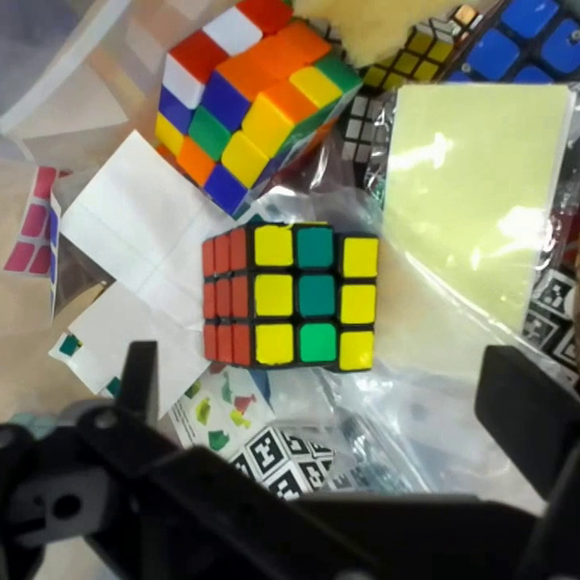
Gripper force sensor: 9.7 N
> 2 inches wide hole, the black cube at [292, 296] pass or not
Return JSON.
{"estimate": false}
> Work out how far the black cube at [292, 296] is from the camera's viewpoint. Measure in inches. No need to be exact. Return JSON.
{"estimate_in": 9}
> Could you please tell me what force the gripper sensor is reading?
9.7 N
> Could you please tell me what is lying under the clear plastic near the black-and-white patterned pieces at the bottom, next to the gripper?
A piece of white paper printed with small colourful shapes is next to the black-and-white patterned pieces.
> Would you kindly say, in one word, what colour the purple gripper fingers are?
Black
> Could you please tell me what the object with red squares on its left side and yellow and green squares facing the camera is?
A puzzle cube
